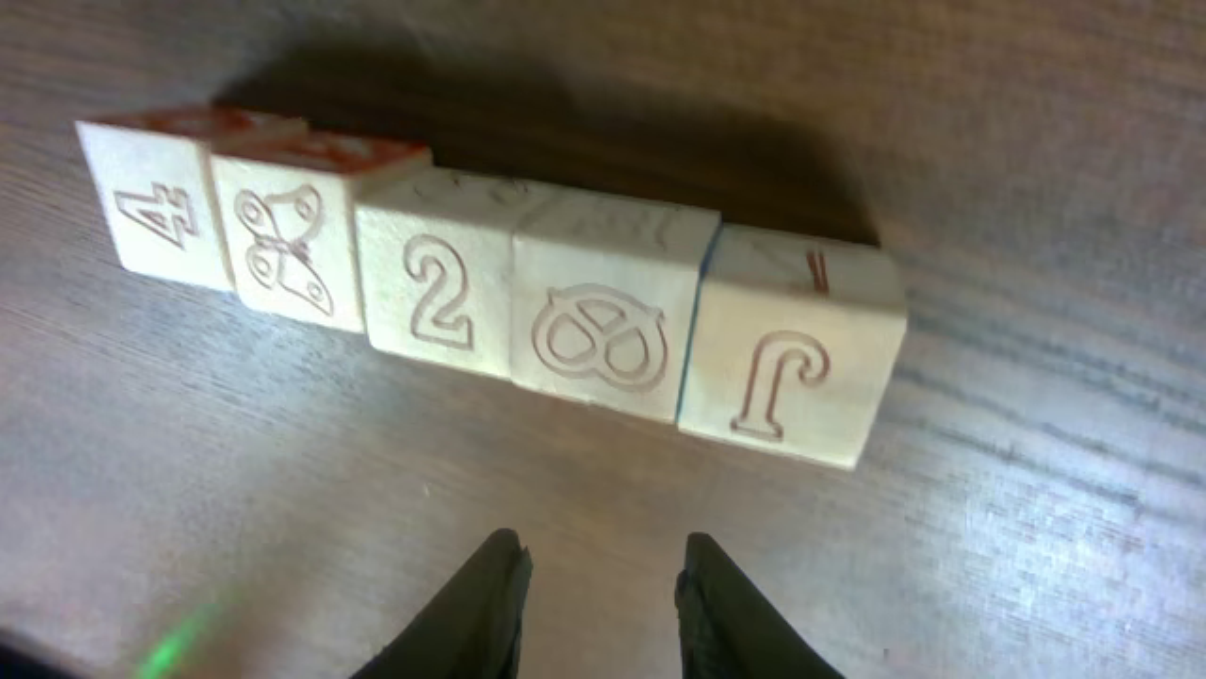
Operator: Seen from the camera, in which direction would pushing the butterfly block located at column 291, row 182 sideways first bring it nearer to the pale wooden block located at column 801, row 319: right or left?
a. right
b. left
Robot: a
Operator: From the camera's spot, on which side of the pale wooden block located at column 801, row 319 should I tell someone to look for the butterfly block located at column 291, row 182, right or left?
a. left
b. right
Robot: a
